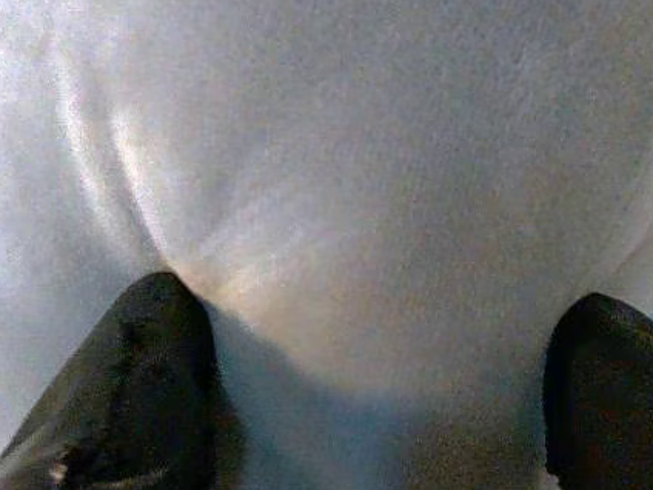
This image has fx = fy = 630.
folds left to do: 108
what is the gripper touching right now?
pale grey fabric
What is the direct line distance between the grey fabric @ (359, 124) and the point at (30, 362)? Answer in a sentence.
The actual distance between the grey fabric @ (359, 124) and the point at (30, 362) is close to 3 in.
Distance of the point at (30, 362) from the lens? Answer in a sentence.
The point at (30, 362) has a depth from the camera of 4 in.
If I'm looking through this camera, how far away is the grey fabric @ (359, 124)? Answer in a sentence.
The camera depth at the grey fabric @ (359, 124) is 3 in.
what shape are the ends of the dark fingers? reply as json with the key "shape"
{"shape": "rounded"}
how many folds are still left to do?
there are 108 folds left to do.
Give me the depth of the point at (384, 231). Answer in a sentence.
The distance between the camera and the point at (384, 231) comes out to 3 in.
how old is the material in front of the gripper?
can't tell from the photo
